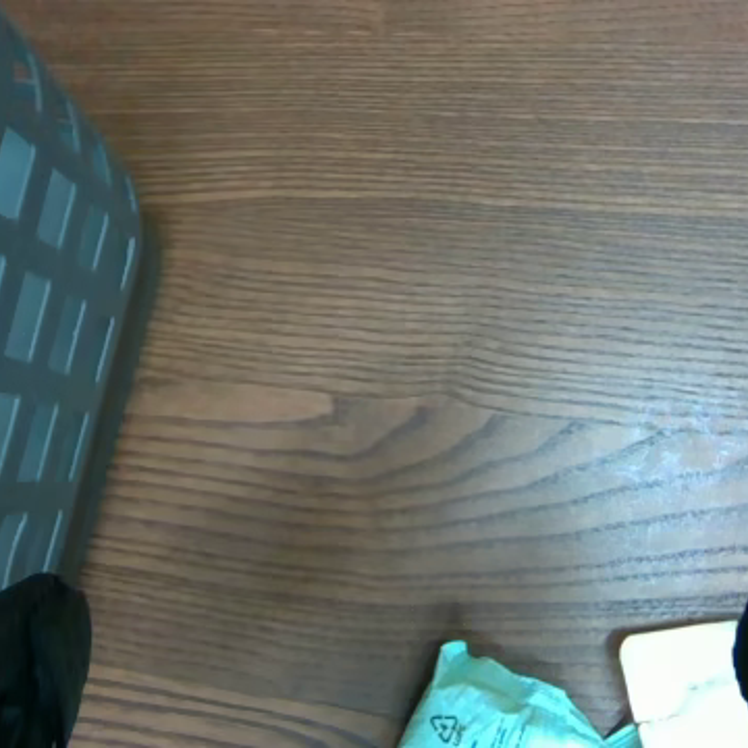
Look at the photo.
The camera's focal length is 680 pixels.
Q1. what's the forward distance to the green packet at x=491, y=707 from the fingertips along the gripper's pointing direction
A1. The green packet at x=491, y=707: 0.089 m.

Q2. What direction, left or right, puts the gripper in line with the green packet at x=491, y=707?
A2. For the green packet at x=491, y=707, it's right.

